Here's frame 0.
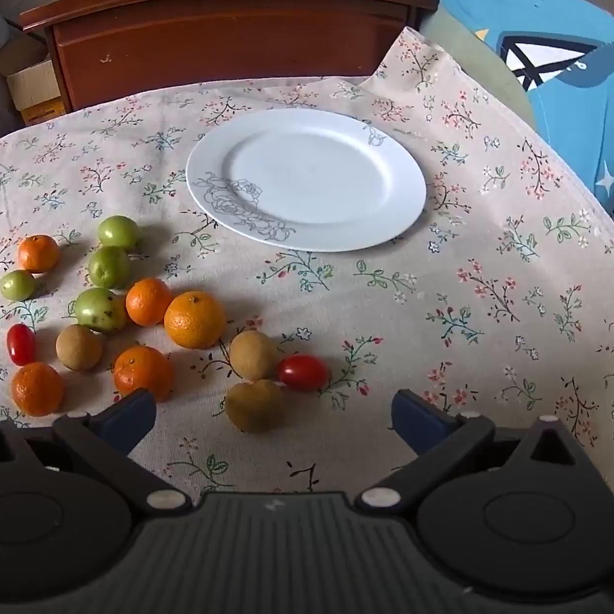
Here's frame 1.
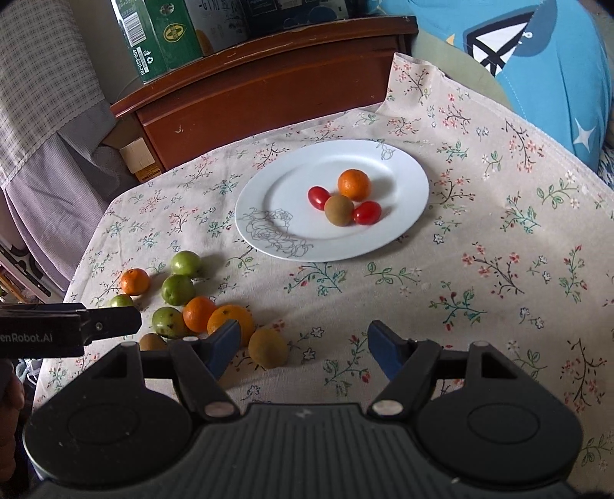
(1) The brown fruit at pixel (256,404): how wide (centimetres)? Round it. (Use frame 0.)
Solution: 3 cm
